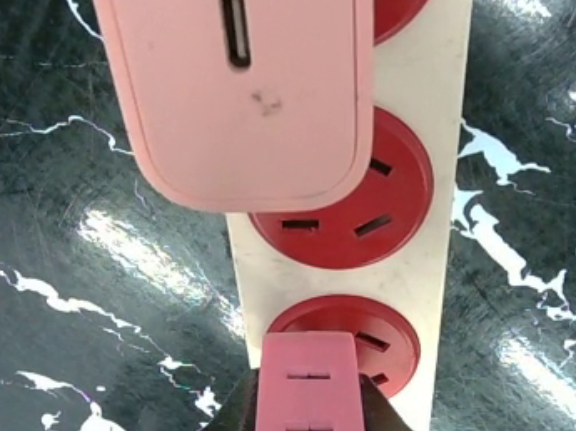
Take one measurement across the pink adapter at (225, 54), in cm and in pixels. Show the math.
Physical size: about 2.7 cm
Edges: (107, 54), (371, 54)
Apparent size = 371 - 107 = 264 px
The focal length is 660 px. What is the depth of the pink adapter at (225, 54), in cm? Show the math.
Distance from the camera = focal length * physical size / apparent size = 660 * 2.7 / 264 = 6.8 cm
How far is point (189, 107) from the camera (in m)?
0.071
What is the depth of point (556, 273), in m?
0.174
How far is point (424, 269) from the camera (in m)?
0.139
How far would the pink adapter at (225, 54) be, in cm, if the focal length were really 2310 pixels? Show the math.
Distance from the camera = focal length * physical size / apparent size = 2310 * 2.7 / 264 = 23.6 cm
